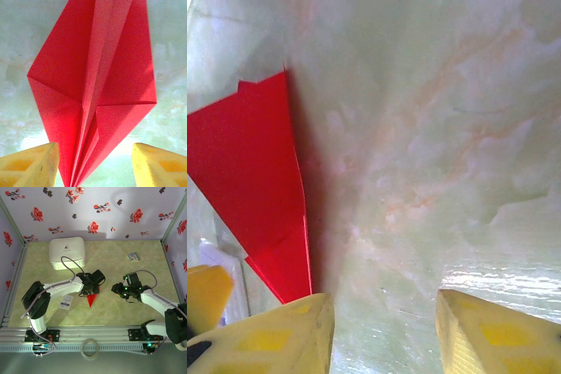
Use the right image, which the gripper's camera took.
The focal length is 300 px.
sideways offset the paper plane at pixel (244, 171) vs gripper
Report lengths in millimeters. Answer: Roughly 86 millimeters left.
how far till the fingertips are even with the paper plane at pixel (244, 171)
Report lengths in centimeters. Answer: Approximately 10.8 centimeters.
